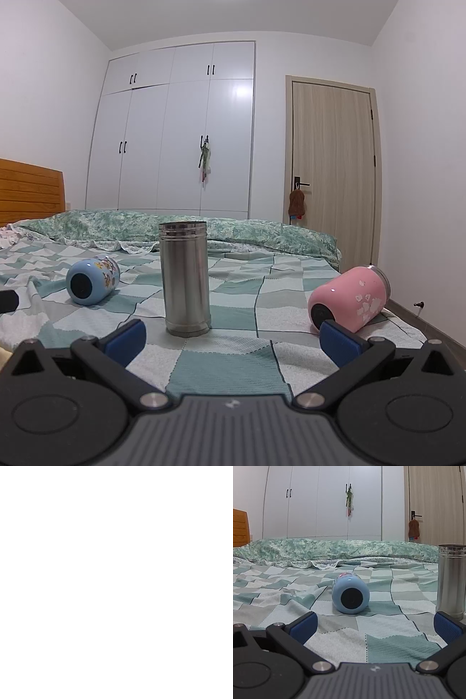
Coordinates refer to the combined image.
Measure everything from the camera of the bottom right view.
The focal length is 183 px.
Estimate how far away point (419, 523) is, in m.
2.315
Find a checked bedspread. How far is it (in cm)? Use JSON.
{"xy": [389, 635], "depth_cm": 27.4}
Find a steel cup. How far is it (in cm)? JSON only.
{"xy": [452, 579], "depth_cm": 32.1}
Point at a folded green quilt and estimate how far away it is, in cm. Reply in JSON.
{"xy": [318, 551], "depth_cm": 120.3}
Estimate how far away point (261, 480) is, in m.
2.040
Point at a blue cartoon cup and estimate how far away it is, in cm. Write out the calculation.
Location: (350, 592)
Endpoints: (331, 593), (369, 593)
Size in the image = 369 − 331 = 38 px
Physical size ≈ 7.9 cm
Depth = focal length × physical size ÷ size in the image = 183 × 7.9 ÷ 38 = 38.0 cm
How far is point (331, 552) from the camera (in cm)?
117.3
